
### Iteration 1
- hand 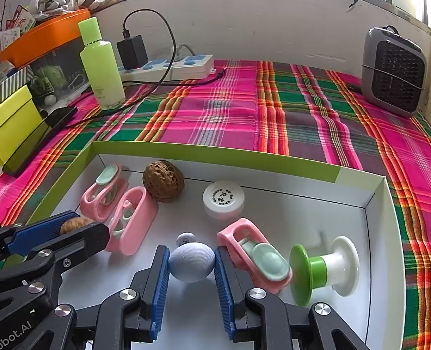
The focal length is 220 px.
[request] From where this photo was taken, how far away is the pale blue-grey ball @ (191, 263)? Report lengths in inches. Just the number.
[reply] 4.1
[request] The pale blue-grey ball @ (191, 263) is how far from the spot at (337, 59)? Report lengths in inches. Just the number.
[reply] 22.1

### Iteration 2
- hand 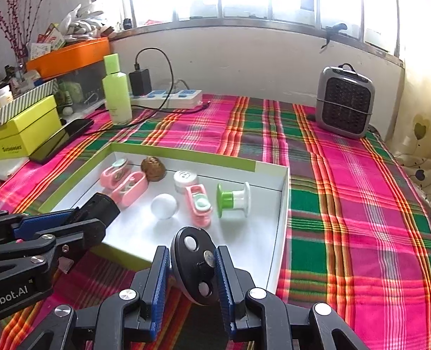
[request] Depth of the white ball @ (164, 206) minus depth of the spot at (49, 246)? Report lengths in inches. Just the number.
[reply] 4.8
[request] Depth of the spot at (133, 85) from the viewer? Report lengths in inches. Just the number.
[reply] 19.2
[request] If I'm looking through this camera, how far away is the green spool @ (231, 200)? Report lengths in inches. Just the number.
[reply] 8.1
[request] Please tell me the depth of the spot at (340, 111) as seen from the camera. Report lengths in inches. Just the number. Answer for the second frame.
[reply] 14.2
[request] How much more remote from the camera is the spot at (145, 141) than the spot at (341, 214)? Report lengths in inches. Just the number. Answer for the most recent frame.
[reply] 5.1
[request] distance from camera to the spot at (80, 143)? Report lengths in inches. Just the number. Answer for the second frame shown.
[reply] 14.4
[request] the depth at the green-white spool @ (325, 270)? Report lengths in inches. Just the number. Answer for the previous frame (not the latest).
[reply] 3.4
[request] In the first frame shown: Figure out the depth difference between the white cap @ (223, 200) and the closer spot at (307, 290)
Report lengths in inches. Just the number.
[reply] 2.0
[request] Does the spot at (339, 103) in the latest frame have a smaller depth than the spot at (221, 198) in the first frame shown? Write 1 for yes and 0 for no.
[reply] 0
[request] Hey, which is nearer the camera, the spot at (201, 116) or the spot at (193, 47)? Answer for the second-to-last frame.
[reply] spot at (201, 116)
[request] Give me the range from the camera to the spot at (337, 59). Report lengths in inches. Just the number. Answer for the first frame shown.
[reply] 16.6
